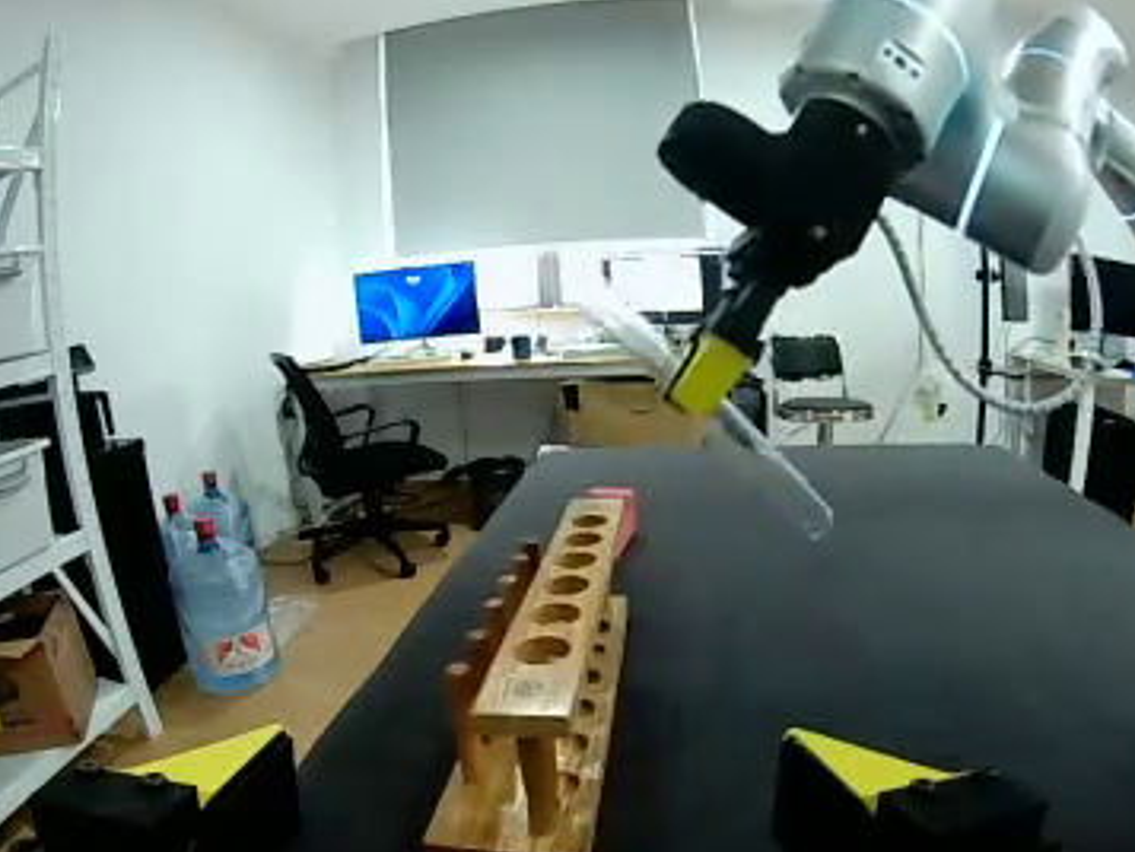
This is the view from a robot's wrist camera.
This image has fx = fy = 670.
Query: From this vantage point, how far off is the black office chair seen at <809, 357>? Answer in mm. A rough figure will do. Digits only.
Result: 2345
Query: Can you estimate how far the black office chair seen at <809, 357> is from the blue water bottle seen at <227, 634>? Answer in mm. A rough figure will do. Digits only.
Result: 2184
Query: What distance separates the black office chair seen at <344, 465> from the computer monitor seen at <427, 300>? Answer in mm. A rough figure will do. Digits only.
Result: 1065
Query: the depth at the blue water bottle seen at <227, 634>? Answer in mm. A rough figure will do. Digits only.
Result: 1661
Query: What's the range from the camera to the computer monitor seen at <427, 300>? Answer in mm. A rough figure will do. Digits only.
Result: 2985
